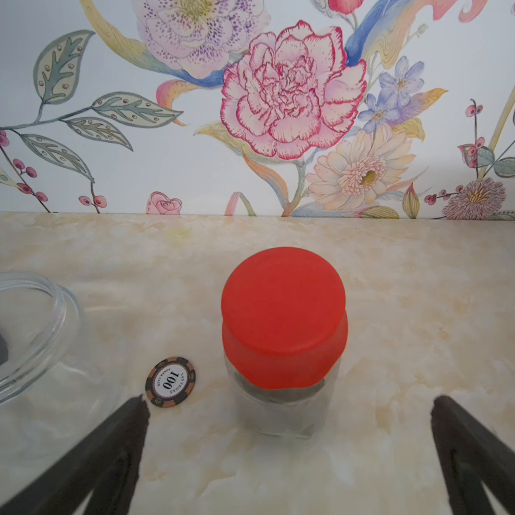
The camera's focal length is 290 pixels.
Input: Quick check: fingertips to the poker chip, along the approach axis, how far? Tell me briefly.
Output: 10.8 cm forward.
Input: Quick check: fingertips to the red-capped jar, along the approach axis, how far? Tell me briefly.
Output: 3.8 cm forward.
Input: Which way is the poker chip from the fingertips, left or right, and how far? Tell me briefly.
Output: For the poker chip: 10.1 cm left.
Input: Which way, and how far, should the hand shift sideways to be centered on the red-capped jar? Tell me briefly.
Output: Looks like 0.3 cm left.
